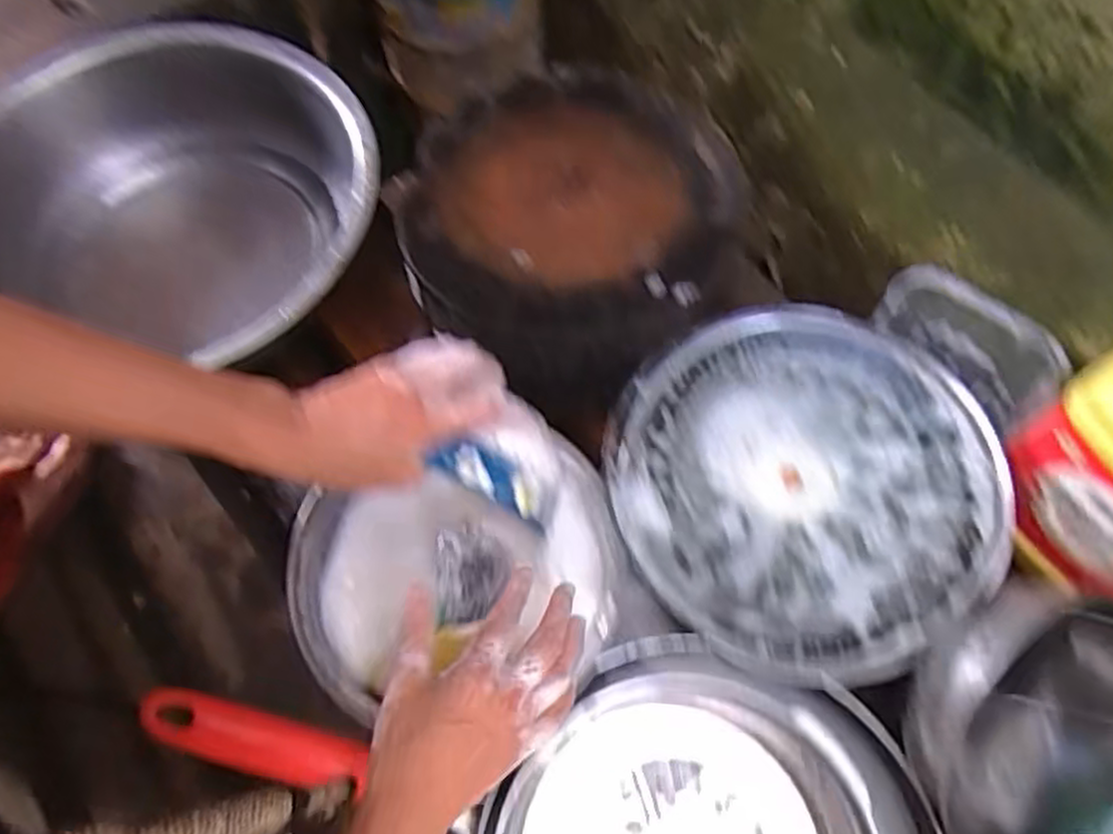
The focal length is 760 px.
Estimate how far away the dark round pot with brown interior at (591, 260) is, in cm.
60.6
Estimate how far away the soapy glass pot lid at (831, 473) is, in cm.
52.9
